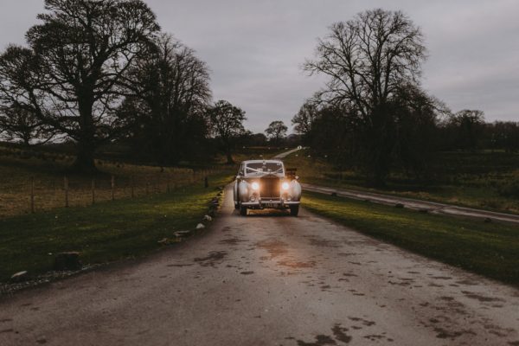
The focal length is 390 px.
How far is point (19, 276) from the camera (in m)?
7.258
